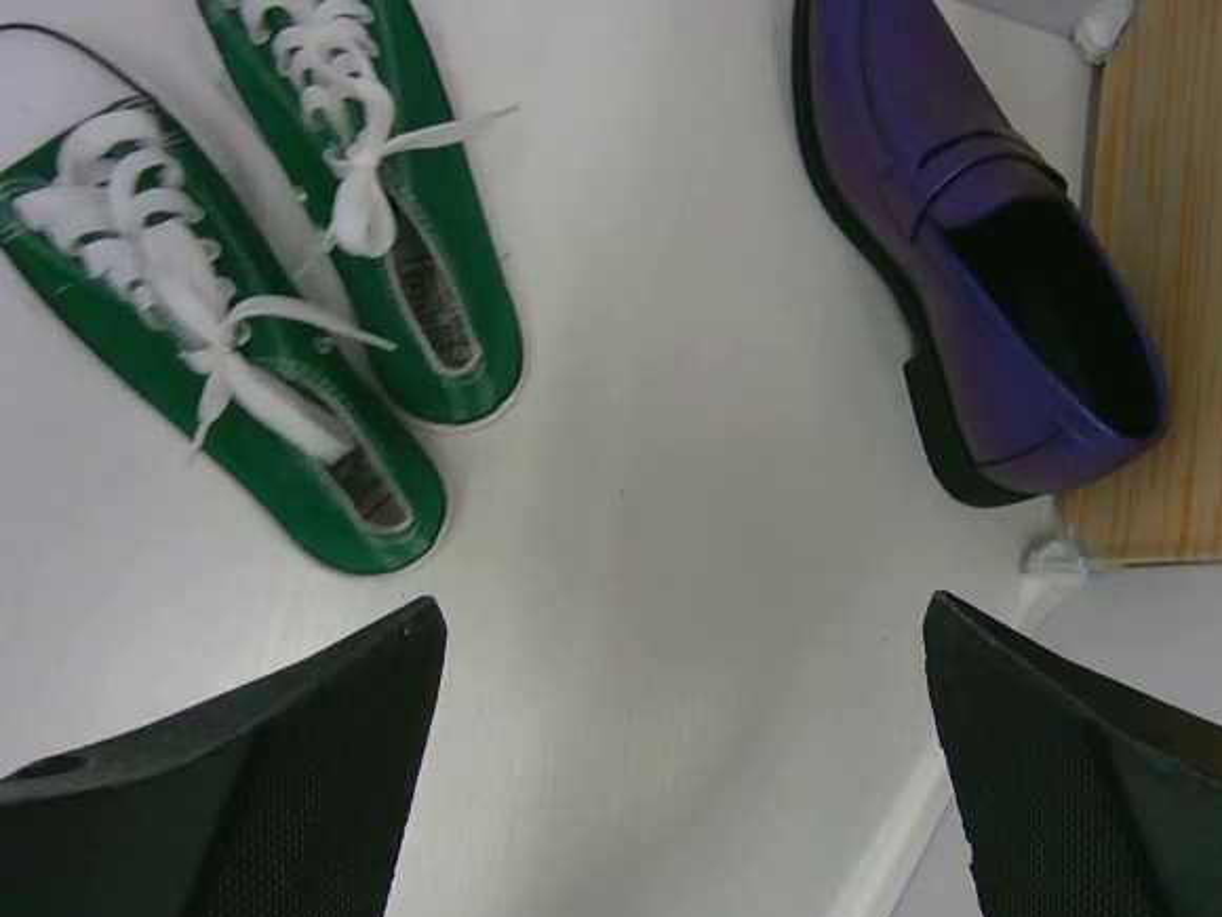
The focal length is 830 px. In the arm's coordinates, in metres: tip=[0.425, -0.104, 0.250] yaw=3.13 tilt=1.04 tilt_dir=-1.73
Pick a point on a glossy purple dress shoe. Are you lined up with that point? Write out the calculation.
Glossy purple dress shoe: pixel (1037, 384)
Going straight down, the gripper lands at: (558, 621)
Error right in the image: about 0.187 m
Error up in the image: about 0.096 m
Image right, in the arm's axes = (cos(yaw), sin(yaw)) = (cos(3.13), sin(3.13)) = (-1.000, 0.012)
Image up, in the arm's axes = (-sin(yaw), cos(yaw)) = (-0.012, -1.000)
Move = error right * image right + error up * image up = 0.187 * (-1.000, 0.012) + 0.096 * (-0.012, -1.000) = (-0.188, -0.094) m
New position = tip + move = (0.425, -0.104) + (-0.188, -0.094) = (0.237, -0.198) m
Distance to move = sqrt((-0.188)^2 + (-0.094)^2) = 0.210 m
Lined up (within 0.02 m)? 0.210 >= 0.02, so no
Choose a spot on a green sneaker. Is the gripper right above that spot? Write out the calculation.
Green sneaker: pixel (123, 226)
Going straight down, the gripper lands at: (558, 621)
Error right in the image: about -0.162 m
Error up in the image: about 0.138 m
Image right, in the arm's axes = (cos(yaw), sin(yaw)) = (cos(3.13), sin(3.13)) = (-1.000, 0.012)
Image up, in the arm's axes = (-sin(yaw), cos(yaw)) = (-0.012, -1.000)
Move = error right * image right + error up * image up = -0.162 * (-1.000, 0.012) + 0.138 * (-0.012, -1.000) = (0.160, -0.140) m
New position = tip + move = (0.425, -0.104) + (0.160, -0.140) = (0.585, -0.244) m
Distance to move = sqrt(0.160^2 + (-0.140)^2) = 0.213 m
Lined up (within 0.02 m)? 0.213 >= 0.02, so no
